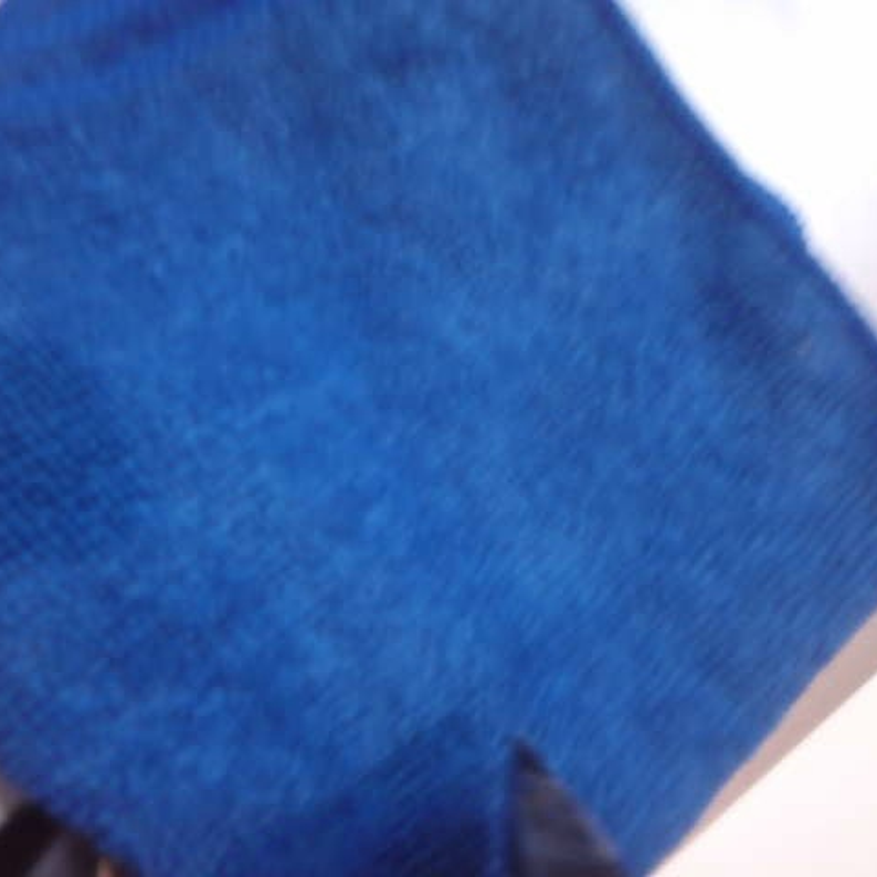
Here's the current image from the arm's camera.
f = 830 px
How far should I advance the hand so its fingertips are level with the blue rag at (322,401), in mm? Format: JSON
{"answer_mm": 40}
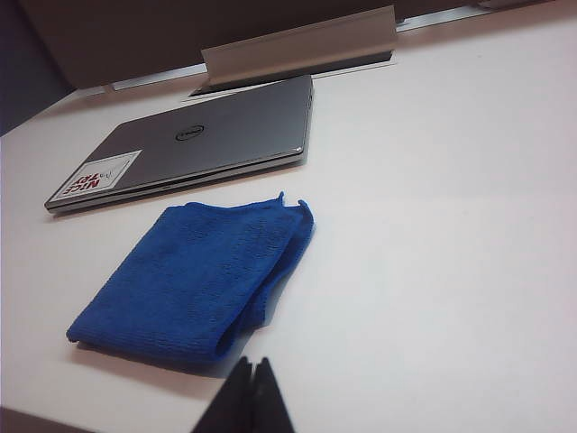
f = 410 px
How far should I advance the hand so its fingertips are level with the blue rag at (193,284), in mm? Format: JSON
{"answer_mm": 164}
